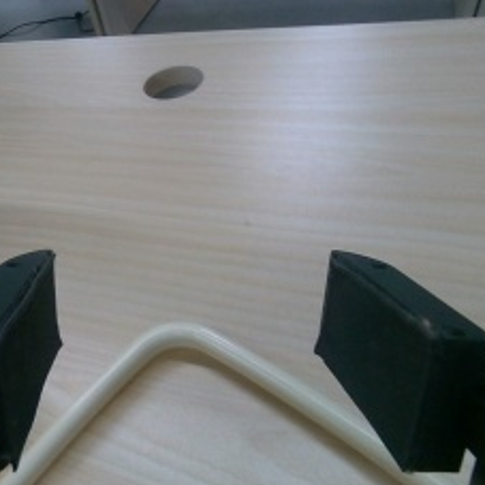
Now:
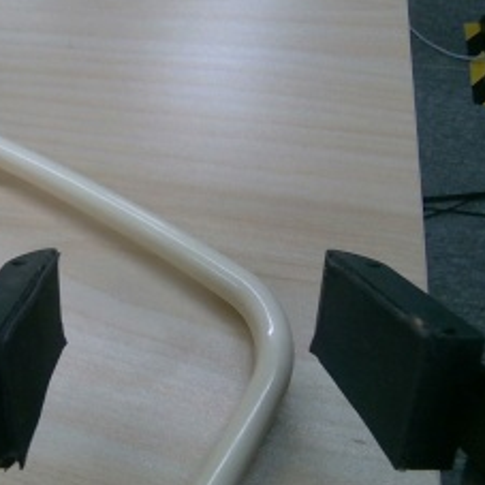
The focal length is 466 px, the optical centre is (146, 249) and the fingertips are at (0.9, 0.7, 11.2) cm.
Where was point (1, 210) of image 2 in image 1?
[202, 389]
